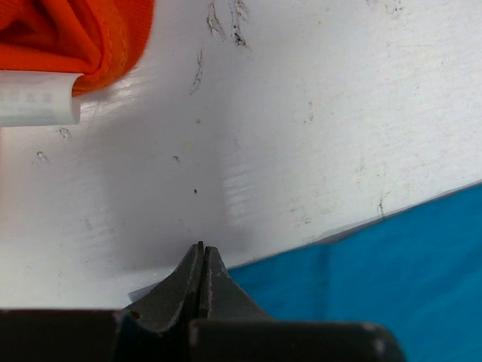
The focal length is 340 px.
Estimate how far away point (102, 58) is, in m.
0.092
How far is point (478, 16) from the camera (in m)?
0.129
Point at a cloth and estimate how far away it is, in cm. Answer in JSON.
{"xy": [95, 39], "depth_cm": 9.1}
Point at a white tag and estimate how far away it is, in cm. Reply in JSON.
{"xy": [2, 98], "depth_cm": 8.2}
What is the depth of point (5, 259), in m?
0.141
